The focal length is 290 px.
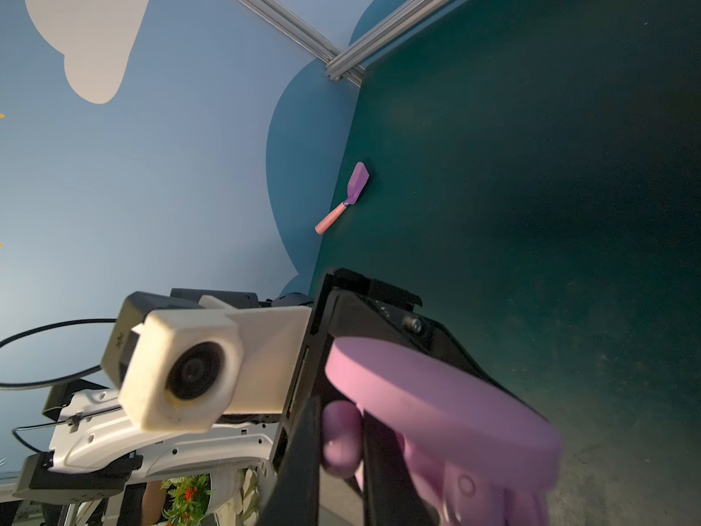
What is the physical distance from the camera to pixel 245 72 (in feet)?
2.131

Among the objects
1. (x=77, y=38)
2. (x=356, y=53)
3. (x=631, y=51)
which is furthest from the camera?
(x=356, y=53)

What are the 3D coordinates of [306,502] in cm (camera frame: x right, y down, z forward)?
(-0.9, 4.3, 6.1)

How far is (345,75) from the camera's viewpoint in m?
0.778

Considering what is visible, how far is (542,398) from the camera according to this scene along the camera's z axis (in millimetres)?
349

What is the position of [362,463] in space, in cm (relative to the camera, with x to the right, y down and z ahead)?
(0.3, 4.6, 7.7)

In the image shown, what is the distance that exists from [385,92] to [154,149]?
531mm

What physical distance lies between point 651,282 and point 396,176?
1.318ft

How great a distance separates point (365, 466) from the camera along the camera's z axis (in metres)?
0.073

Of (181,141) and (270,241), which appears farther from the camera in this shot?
(270,241)

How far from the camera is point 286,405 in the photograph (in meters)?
0.151

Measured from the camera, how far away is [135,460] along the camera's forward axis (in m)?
0.334

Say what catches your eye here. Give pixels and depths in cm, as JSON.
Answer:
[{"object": "pink earbud", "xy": [341, 437], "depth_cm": 7.9}]

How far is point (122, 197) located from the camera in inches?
21.88

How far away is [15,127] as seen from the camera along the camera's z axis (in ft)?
1.487

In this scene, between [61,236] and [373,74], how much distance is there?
2.513 feet

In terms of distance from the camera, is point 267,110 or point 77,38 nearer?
point 77,38

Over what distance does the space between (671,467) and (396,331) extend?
1.038ft
